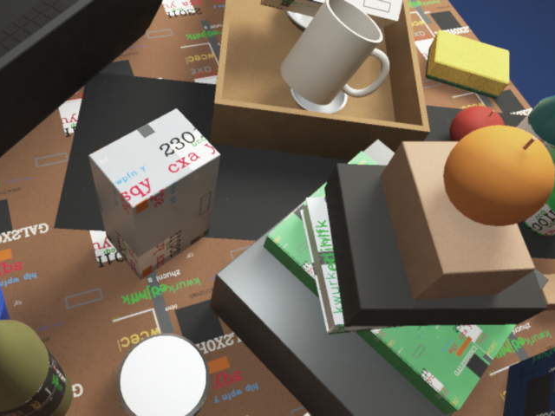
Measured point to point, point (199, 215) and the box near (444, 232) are 0.25 m apart.
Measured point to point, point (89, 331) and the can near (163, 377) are 0.10 m apart.
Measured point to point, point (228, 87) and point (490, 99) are 0.40 m apart.
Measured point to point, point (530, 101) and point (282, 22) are 1.39 m apart.
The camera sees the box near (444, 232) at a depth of 0.37 m.
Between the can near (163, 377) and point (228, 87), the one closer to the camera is the can near (163, 377).
